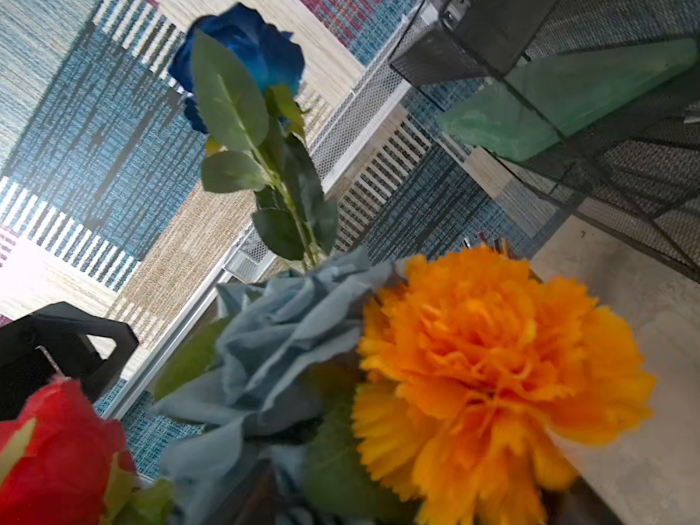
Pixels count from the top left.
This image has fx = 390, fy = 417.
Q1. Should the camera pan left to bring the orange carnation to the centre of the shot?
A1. No

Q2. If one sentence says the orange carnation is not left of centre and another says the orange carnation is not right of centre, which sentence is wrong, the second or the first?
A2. The second

